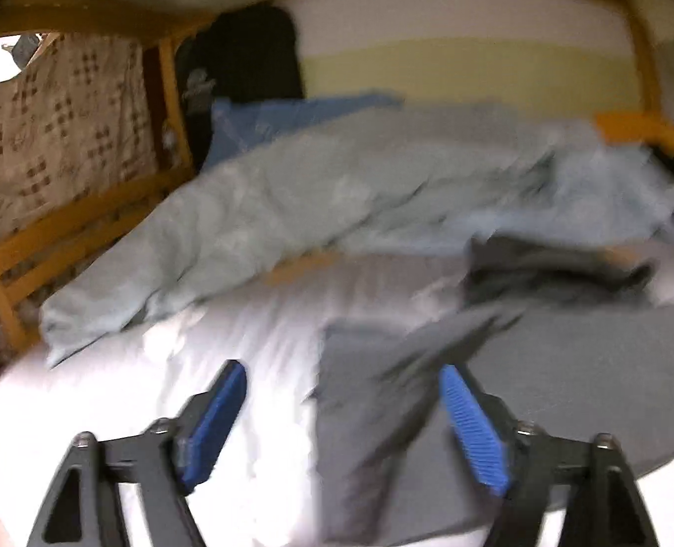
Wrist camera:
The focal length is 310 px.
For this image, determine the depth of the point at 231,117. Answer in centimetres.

95.4 cm

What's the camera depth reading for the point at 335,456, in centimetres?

19.3 cm

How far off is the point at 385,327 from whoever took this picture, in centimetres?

35.5 cm

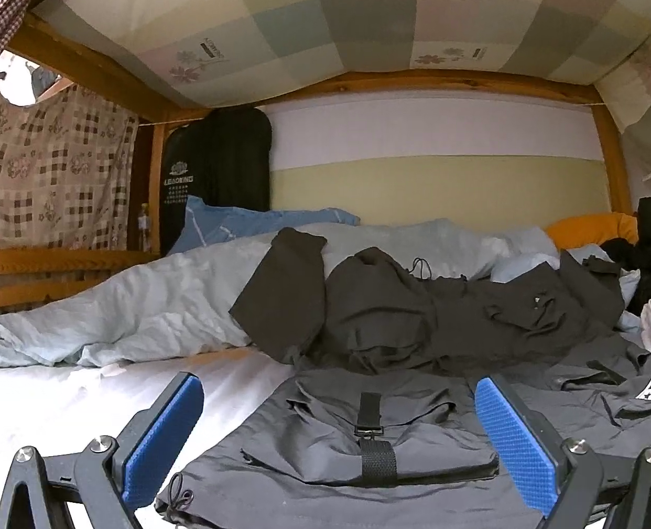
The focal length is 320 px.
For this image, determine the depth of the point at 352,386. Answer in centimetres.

38.4 cm

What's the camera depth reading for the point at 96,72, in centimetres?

80.1 cm

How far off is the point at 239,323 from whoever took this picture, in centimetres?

64.5 cm

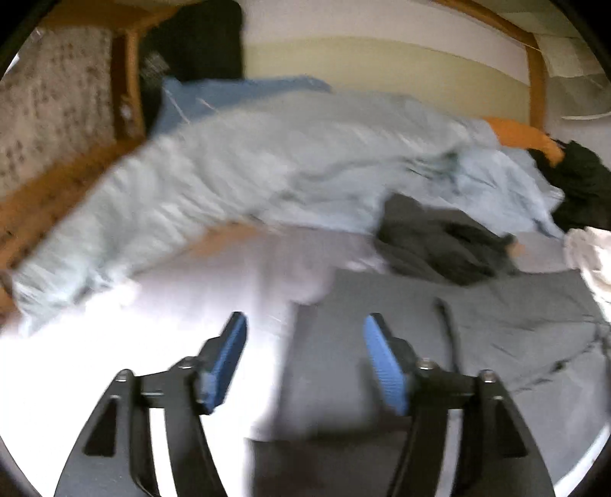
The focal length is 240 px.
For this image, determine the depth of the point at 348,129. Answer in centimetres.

49.6 cm

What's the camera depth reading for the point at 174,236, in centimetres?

41.1 cm

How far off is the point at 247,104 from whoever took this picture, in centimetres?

53.3 cm

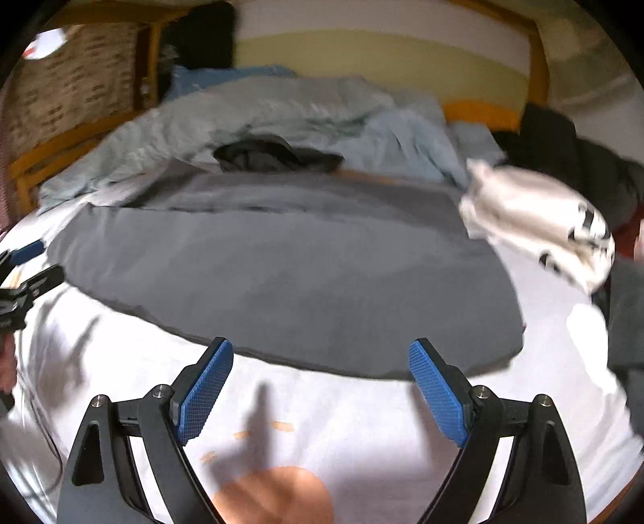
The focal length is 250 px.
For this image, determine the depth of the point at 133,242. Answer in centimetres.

23.0 cm

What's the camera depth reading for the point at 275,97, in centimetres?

64.1 cm

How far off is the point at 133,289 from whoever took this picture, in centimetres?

18.4 cm

